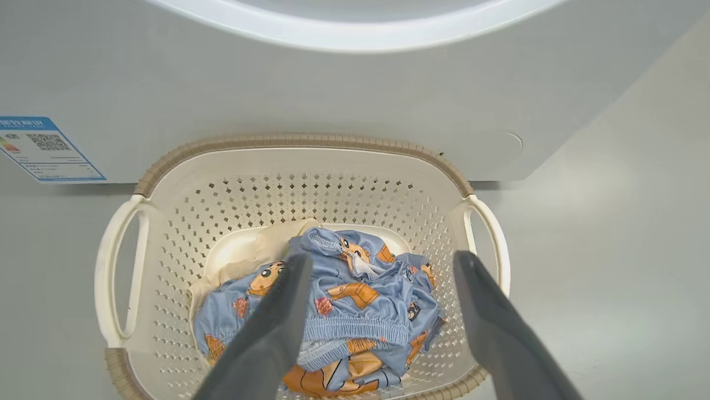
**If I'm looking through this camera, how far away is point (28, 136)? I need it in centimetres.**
27.1 centimetres

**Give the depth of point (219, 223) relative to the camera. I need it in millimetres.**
334 millimetres

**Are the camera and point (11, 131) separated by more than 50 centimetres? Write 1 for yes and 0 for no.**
0

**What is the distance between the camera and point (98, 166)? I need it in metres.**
0.315 metres

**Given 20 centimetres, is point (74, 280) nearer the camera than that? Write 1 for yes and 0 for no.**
0

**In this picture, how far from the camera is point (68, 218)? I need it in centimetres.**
36.0 centimetres

